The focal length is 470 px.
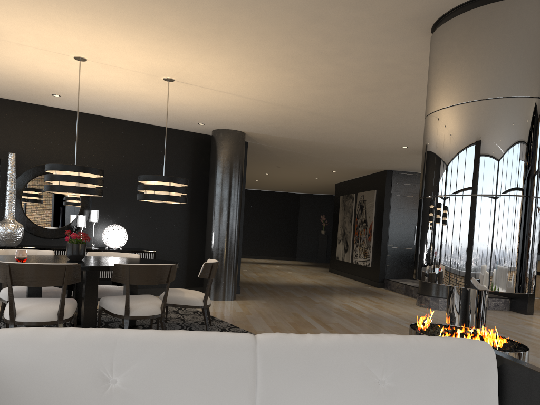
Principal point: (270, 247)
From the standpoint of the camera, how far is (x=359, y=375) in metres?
1.71

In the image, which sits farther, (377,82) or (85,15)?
(377,82)

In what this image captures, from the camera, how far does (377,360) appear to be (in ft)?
5.71

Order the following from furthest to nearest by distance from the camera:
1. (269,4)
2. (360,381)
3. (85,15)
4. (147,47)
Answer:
(147,47)
(85,15)
(269,4)
(360,381)

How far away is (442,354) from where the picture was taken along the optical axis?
1.79 m

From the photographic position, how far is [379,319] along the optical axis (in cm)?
666

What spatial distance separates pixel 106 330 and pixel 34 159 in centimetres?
580

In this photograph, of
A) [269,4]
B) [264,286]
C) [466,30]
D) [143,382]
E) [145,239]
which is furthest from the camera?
[264,286]

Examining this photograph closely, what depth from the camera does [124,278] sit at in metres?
4.19

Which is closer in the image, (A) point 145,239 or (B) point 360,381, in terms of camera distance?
(B) point 360,381

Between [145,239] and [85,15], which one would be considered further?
[145,239]

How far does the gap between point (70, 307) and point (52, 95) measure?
3280mm

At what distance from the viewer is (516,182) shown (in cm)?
282

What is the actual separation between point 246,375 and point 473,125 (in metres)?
2.25

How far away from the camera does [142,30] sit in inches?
149

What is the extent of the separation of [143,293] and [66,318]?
137 inches

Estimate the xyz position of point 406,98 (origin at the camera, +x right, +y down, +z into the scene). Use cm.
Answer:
(152, -165, 516)

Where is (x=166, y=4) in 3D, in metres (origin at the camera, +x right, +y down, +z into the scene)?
(-0.73, -1.72, 3.30)

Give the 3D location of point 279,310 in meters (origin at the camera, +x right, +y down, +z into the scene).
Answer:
(0.14, 0.94, 6.94)

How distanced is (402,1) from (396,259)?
8265 mm

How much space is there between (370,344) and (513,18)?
2309 mm

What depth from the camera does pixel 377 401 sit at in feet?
5.64

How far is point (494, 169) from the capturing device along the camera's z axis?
286cm
